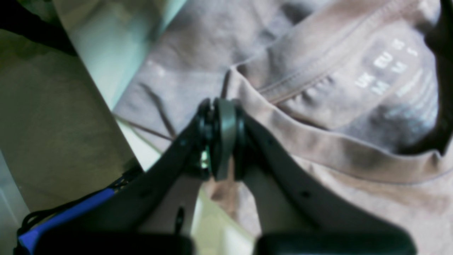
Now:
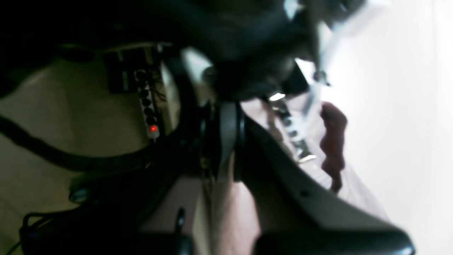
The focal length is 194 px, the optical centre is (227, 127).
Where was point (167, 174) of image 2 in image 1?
on the gripper
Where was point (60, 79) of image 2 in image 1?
[76, 77]
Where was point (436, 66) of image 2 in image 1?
out of view
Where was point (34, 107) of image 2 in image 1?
[67, 110]
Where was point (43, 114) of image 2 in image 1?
[76, 114]
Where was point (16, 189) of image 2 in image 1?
[83, 184]
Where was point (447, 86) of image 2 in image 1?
out of view
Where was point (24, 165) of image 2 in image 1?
[81, 163]
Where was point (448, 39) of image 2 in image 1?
out of view
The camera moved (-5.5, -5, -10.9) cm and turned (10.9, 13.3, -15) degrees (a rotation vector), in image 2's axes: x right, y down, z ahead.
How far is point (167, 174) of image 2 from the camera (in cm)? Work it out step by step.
Same point in image 1: it moves with the camera, so can't triangulate
Depth by eye ≈ 6.6 cm
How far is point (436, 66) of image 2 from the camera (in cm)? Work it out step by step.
Same point in image 1: out of view, so can't triangulate
Depth by eye ≈ 28.9 cm
